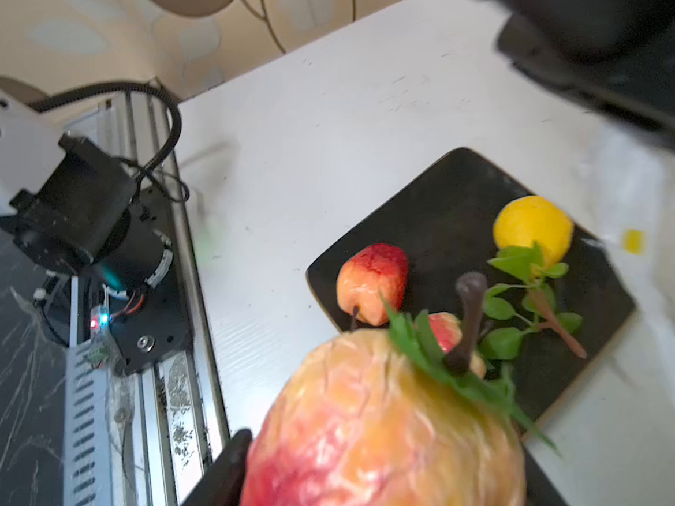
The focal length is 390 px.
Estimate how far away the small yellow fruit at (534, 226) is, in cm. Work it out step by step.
Actual span ≈ 3.9 cm
Endpoints: (527, 246), (545, 199)
Span in the image = sqrt((545 - 527)^2 + (246 - 199)^2) = 50 px
Distance = focal length * actual span / span in the image = 390 * 3.9 / 50 = 30.4 cm
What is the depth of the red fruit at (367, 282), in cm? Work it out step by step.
Actual span ≈ 5.1 cm
Endpoints: (338, 276), (404, 290)
Span in the image = sqrt((404 - 338)^2 + (290 - 276)^2) = 67 px
Distance = focal length * actual span / span in the image = 390 * 5.1 / 67 = 29.7 cm
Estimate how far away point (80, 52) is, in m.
0.516
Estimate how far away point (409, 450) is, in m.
0.065
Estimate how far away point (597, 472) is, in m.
0.254
